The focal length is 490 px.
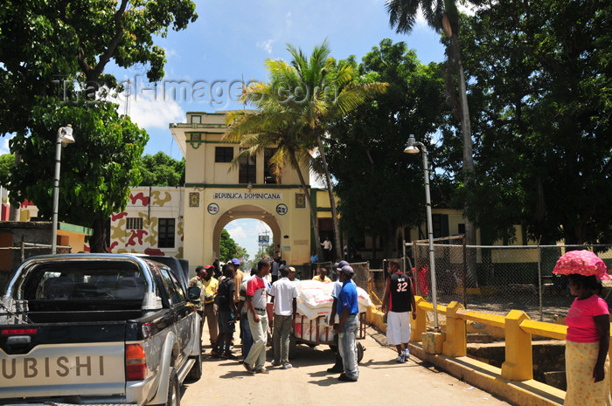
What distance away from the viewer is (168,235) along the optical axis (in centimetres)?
2791

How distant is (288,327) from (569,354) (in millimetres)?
5009

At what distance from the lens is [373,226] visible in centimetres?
2502

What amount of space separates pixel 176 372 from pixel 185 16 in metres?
15.6

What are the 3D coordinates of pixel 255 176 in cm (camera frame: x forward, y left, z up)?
(2848, 294, 153)

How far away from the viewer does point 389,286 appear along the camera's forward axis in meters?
9.30

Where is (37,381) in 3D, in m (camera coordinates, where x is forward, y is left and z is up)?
(3.86, 2.13, -1.42)

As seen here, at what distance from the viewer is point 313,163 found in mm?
24484

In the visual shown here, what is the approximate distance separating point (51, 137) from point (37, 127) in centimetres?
41

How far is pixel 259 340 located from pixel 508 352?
386 centimetres

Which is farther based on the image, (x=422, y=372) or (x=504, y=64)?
(x=504, y=64)

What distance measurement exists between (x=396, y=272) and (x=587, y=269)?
5154mm

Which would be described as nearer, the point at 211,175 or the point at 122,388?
the point at 122,388

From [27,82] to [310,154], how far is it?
14.8 m

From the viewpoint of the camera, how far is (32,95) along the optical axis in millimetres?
13508

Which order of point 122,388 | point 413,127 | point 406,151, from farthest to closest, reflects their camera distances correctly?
point 413,127 > point 406,151 > point 122,388

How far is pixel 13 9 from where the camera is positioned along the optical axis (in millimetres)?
11906

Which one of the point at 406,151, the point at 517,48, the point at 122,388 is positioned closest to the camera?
the point at 122,388

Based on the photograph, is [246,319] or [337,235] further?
[337,235]

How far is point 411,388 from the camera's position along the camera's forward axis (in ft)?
23.5

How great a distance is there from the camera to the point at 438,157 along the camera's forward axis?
26266 millimetres

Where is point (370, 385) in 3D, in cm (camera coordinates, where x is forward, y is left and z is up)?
(737, -97, -277)

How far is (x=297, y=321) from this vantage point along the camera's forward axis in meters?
9.16
